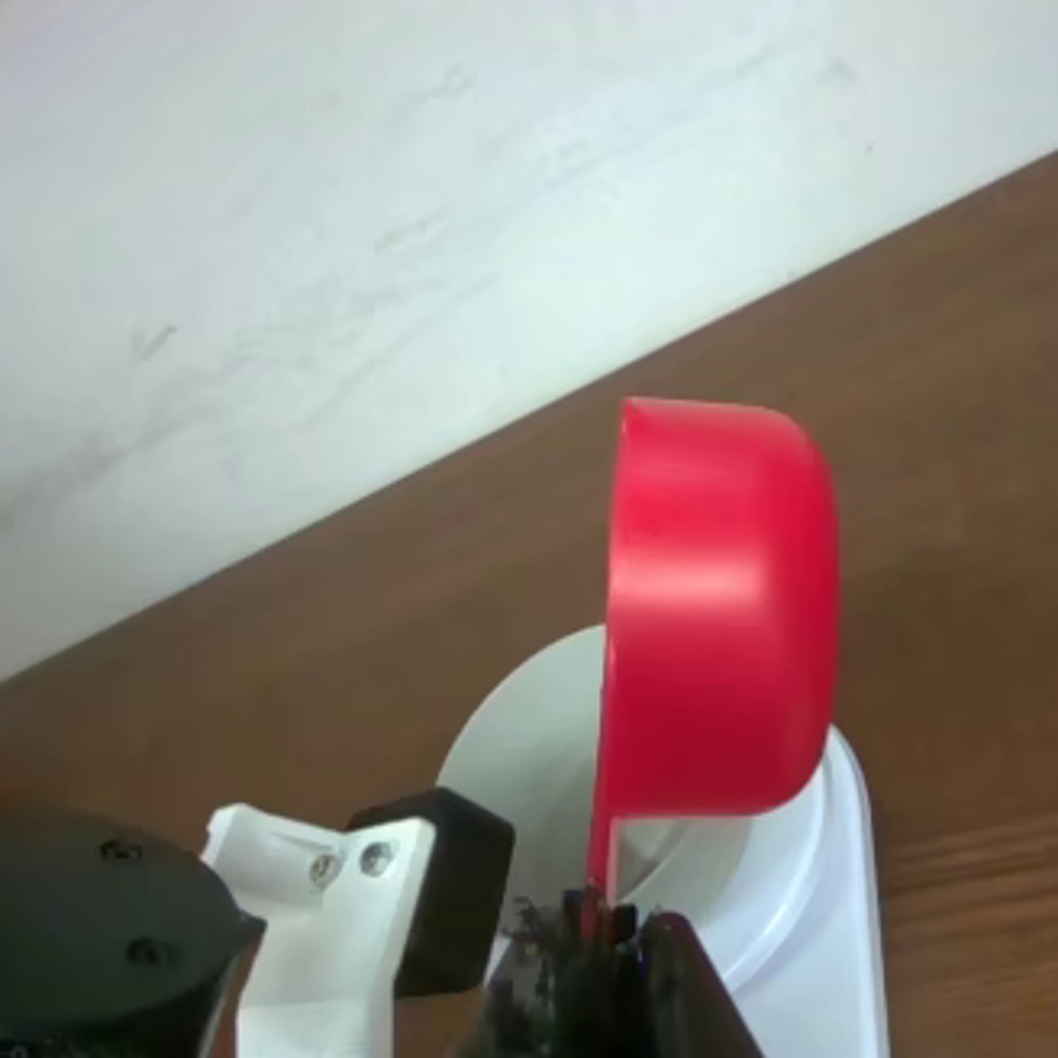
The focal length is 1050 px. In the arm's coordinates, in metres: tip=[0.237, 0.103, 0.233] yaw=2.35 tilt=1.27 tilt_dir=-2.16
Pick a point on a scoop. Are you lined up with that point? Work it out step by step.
Scoop: pixel (711, 630)
Where the gripper would land if lowered vertically: below the image
Error right in the image ≈ 0.013 m
Error up in the image ≈ 0.030 m
Image right, in the arm's axes = (cos(yaw), sin(yaw)) = (cos(2.35), sin(2.35)) = (-0.703, 0.711)
Image up, in the arm's axes = (-sin(yaw), cos(yaw)) = (-0.711, -0.703)
Move = error right * image right + error up * image up = 0.013 * (-0.703, 0.711) + 0.030 * (-0.711, -0.703) = (-0.030, -0.012) m
Goal = tip + move = (0.237, 0.103) + (-0.030, -0.012) = (0.207, 0.091) m
Length of the move = sqrt((-0.030)^2 + (-0.012)^2) = 0.032 m
Lined up (within 0.02 m)? 0.032 >= 0.02, so no
